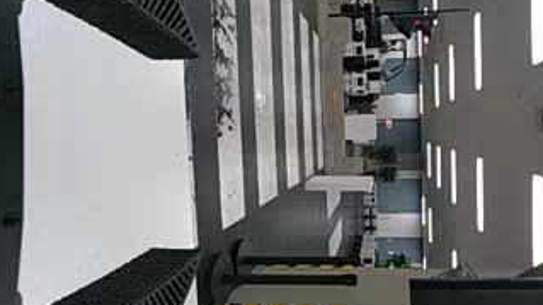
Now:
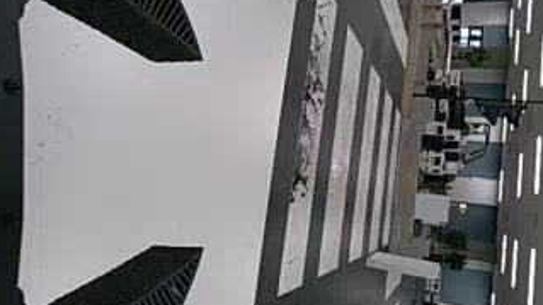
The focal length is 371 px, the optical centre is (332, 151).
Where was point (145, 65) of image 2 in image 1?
out of view
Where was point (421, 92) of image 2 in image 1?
[336, 12]
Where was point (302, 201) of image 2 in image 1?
[230, 134]
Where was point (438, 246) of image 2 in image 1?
[371, 163]
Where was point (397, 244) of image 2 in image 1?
[332, 166]
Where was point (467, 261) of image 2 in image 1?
[398, 172]
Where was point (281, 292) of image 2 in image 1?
[226, 225]
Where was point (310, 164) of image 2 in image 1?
[232, 95]
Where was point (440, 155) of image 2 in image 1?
[362, 76]
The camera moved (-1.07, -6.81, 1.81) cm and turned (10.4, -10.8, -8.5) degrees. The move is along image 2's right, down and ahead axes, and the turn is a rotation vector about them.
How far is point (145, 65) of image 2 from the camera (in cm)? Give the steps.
Same point in image 1: out of view, so can't triangulate
Estimated depth ≈ 38.4 cm
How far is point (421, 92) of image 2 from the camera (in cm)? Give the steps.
Same point in image 1: (336, 12)
Lens distortion: small
With the camera's turn undone = (336, 12) rotated by (-10.4, 10.8, 8.5) degrees = (420, 89)
Parallax in y = 89 - 92 = -3 px, too small to triangulate
Estimated depth ≈ 677.1 cm
